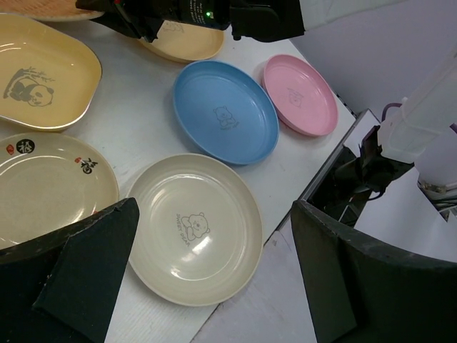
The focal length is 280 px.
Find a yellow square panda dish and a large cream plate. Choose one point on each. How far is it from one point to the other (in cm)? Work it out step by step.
Yellow square panda dish: at (50, 71), depth ~ 36.8 cm
Large cream plate: at (197, 249), depth ~ 37.2 cm
Gap across the image ~ 30.6 cm
Depth gap = 37.2 - 36.8 = 0.4 cm
Distance = sqrt(gap across the image**2 + depth gap**2) = sqrt(30.6**2 + 0.4**2) = 30.6 cm
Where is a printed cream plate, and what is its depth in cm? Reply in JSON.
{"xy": [183, 43], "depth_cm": 50.4}
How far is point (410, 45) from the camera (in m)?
0.602
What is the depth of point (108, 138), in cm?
37.5
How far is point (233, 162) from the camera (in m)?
0.430
